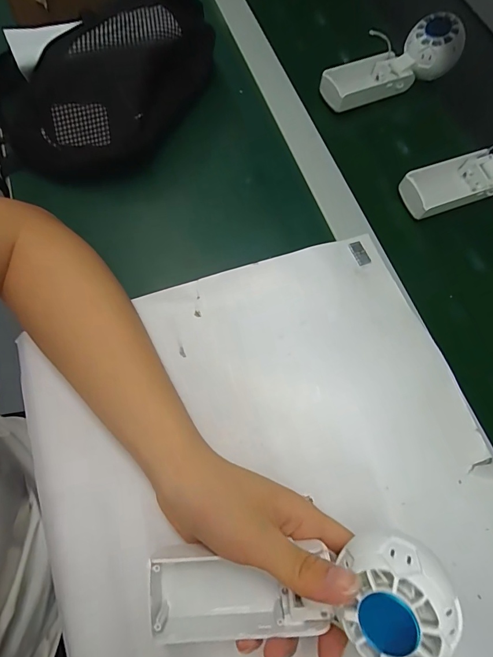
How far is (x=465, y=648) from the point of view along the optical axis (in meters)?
0.26

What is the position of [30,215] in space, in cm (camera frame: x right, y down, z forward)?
(-16.8, -8.9, 28.6)

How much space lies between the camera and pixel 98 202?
0.43 m

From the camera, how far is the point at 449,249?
0.37 meters

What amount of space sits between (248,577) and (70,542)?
13.2 centimetres

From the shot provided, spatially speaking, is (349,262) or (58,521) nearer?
(58,521)

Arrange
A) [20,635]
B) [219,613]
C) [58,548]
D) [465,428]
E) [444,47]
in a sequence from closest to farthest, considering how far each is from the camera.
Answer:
1. [219,613]
2. [58,548]
3. [465,428]
4. [20,635]
5. [444,47]

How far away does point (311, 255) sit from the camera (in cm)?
35.4

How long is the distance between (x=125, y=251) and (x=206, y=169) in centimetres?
15.4

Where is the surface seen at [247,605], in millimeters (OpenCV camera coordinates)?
(0, 174, 241)

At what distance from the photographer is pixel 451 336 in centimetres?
35.2

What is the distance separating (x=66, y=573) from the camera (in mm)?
268

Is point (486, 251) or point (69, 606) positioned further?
point (486, 251)

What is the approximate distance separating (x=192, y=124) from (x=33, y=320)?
288mm

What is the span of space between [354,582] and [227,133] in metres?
0.45

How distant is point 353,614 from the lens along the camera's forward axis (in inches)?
7.68

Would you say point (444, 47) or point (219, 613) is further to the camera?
point (444, 47)

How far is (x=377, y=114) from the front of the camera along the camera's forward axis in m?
0.45

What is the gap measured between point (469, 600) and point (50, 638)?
405mm

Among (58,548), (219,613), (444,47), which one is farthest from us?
(444,47)

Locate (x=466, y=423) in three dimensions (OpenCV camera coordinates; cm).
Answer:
(17.3, 7.4, 30.3)

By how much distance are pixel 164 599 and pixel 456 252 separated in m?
0.38

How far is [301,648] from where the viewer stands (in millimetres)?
256
